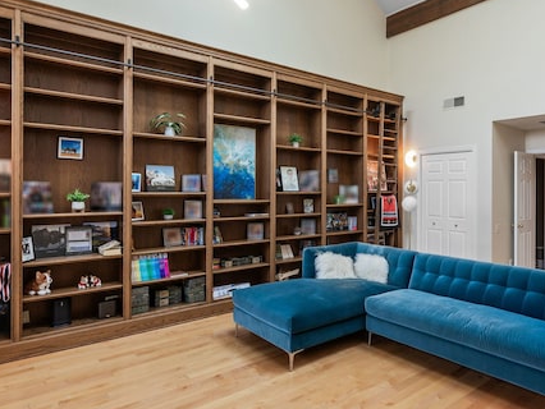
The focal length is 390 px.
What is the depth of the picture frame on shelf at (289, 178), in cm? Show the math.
Endpoints: (289, 166), (289, 191)
Real span ≈ 34.7 cm
Span in the image = 191 - 166 = 25 px
Depth = focal length * real span / span in the image = 390 * 34.7 / 25 = 541.3 cm
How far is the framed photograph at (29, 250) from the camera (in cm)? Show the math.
Endpoints: (25, 236), (29, 261)
Real span ≈ 21.9 cm
Span in the image = sqrt((29 - 25)^2 + (261 - 236)^2) = 25 px
Depth = focal length * real span / span in the image = 390 * 21.9 / 25 = 341.6 cm
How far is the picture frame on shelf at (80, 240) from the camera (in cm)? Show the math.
Endpoints: (79, 226), (79, 254)
Real span ≈ 27.0 cm
Span in the image = 254 - 226 = 28 px
Depth = focal length * real span / span in the image = 390 * 27.0 / 28 = 376.1 cm
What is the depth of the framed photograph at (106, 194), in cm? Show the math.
Endpoints: (90, 196), (122, 196)
Real span ≈ 31.4 cm
Span in the image = 122 - 90 = 32 px
Depth = focal length * real span / span in the image = 390 * 31.4 / 32 = 382.7 cm
